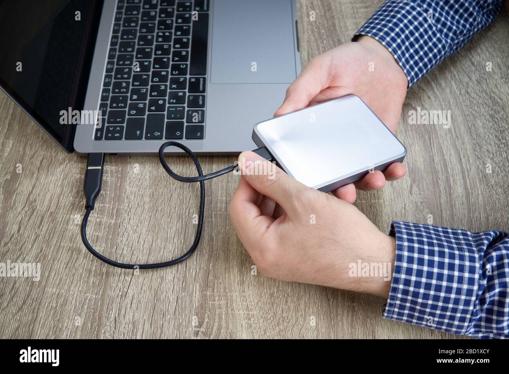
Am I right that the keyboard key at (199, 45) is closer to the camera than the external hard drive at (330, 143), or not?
No.
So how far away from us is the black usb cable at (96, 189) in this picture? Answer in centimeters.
49.0 centimeters.
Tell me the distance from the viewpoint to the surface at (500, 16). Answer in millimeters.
622 millimeters.
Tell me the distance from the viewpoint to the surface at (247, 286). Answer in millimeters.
453 millimeters.
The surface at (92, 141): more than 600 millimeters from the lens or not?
No.
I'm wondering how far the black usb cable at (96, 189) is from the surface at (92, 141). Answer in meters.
0.058 meters.
